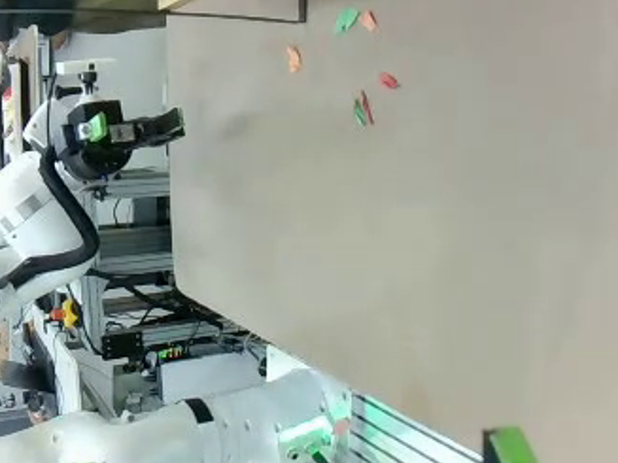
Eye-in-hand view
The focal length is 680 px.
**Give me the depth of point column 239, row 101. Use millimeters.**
837 millimeters

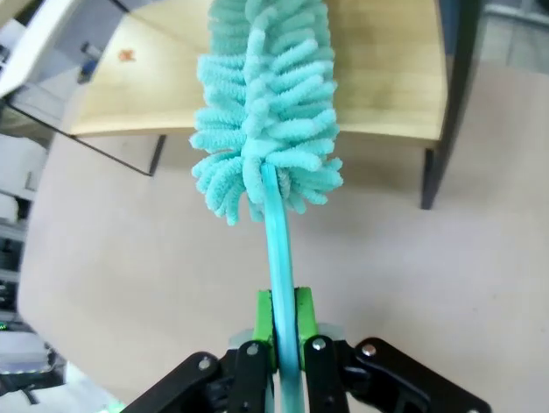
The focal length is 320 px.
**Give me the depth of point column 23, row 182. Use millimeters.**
2277 millimeters

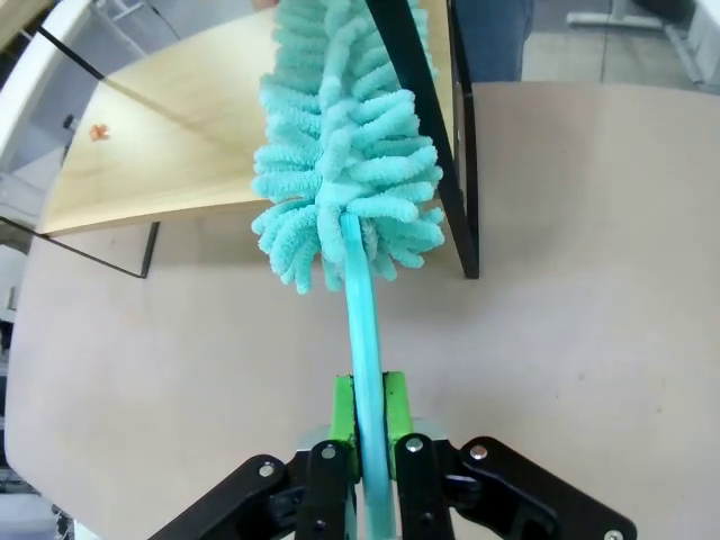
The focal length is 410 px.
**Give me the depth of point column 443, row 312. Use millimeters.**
341 millimeters

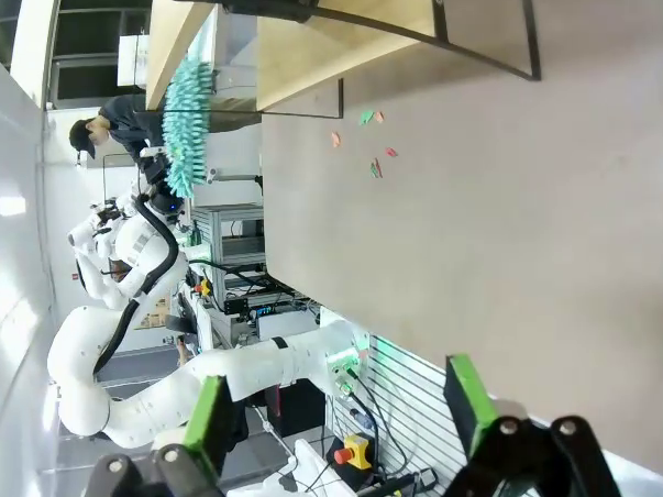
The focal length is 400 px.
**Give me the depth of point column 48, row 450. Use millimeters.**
3023 millimeters

